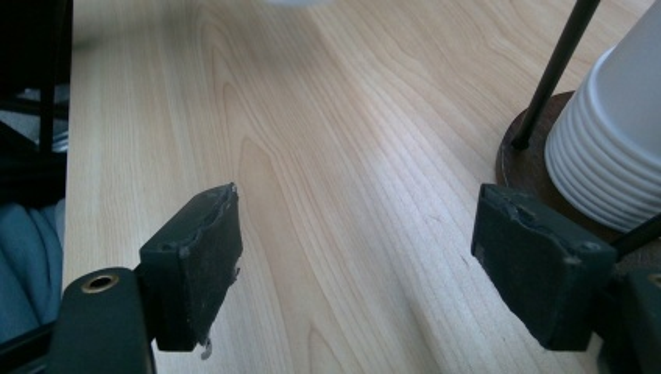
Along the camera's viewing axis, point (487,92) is 21.2 centimetres out.
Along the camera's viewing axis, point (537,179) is 16.6 centimetres out.
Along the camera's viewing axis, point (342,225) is 18.3 centimetres out.
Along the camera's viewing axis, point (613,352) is 6.1 centimetres out.
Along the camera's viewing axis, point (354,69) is 24.0 centimetres out.
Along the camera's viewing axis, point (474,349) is 14.5 centimetres out.
